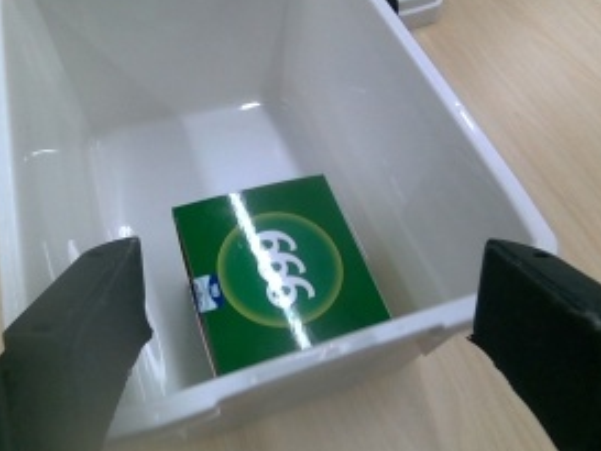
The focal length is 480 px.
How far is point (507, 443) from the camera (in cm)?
24.3
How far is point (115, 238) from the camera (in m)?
0.297
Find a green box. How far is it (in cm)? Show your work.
Location: (282, 287)
Edge pixels: (194, 292), (354, 243)
Size in pixels = √((354 - 194)² + (292 - 243)²) = 167 px
True size ≈ 7.3 cm
Distance = focal length · true size / size in pixels = 480 · 7.3 / 167 = 21.0 cm
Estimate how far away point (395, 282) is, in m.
0.263
